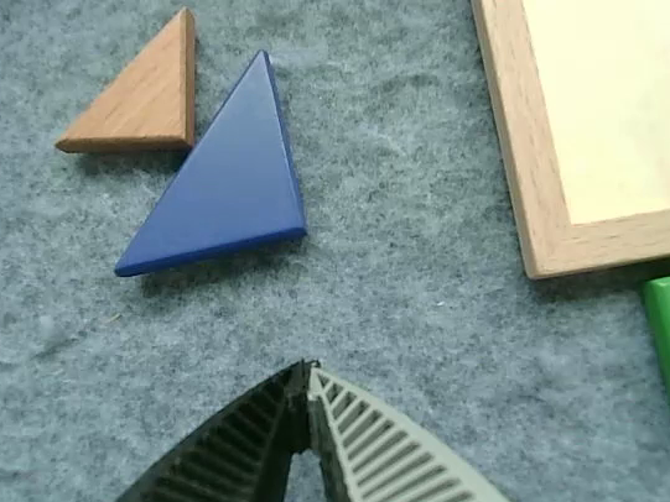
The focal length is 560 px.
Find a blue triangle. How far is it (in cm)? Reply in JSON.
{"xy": [232, 198], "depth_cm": 13.3}
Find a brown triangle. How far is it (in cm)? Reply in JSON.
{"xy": [144, 111], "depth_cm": 13.7}
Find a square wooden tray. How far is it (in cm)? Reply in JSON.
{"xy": [612, 92], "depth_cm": 13.1}
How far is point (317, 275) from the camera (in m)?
0.14
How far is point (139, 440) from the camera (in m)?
0.14
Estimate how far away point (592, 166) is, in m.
0.13
